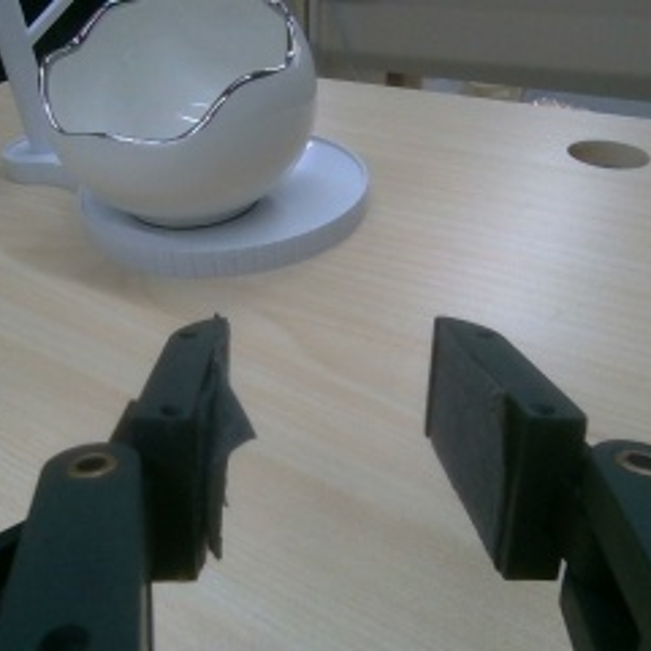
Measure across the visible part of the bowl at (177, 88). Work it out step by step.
True size: about 12.5 cm
Edges: (47, 113), (313, 113)
Size in the image = 313 - 47 = 266 px
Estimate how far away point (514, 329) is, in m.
0.250
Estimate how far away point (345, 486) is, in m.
0.192
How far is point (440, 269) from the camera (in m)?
0.288
